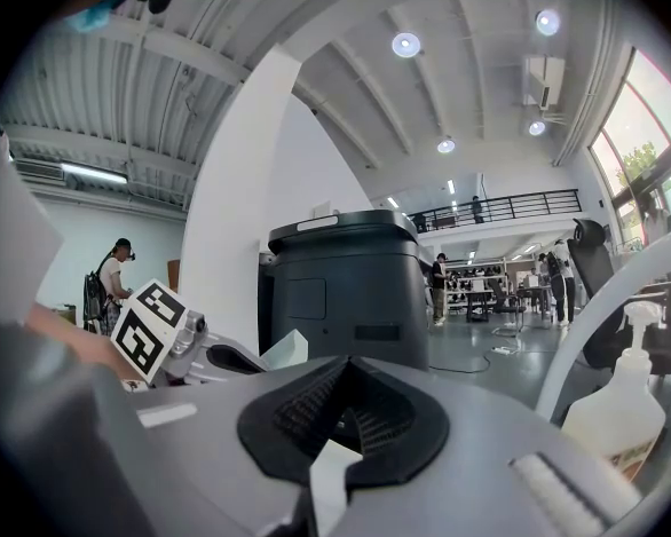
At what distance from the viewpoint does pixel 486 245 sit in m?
4.19

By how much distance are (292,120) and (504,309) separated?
4.42 meters

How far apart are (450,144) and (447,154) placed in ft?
2.03

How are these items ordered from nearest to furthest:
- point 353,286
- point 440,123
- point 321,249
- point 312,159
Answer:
point 353,286, point 321,249, point 312,159, point 440,123

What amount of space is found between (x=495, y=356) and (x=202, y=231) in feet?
8.79

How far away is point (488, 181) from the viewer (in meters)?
3.75

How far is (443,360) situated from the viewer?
164.0 centimetres

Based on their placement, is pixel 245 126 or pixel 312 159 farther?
pixel 312 159

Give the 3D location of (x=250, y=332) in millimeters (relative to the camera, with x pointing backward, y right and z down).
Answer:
(-529, -286, 211)

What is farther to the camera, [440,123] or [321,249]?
[440,123]

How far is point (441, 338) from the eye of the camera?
97.88 inches

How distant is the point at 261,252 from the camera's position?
960mm

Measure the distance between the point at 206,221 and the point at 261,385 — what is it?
55.3 cm

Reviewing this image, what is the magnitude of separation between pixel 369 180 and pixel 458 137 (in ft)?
11.04

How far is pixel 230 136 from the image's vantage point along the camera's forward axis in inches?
19.37

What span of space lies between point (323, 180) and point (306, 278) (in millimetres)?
2157

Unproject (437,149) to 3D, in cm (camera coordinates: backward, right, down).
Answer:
(-395.4, 292.3, -352.7)

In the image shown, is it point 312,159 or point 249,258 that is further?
point 312,159

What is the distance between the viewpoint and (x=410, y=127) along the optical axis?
13.285 feet

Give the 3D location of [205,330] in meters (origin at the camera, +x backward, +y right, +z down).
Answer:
(-0.199, -0.176, 0.082)

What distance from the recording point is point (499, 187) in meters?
3.57

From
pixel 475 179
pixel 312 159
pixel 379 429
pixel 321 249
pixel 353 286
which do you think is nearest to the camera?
pixel 379 429

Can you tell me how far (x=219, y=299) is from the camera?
1.534 ft
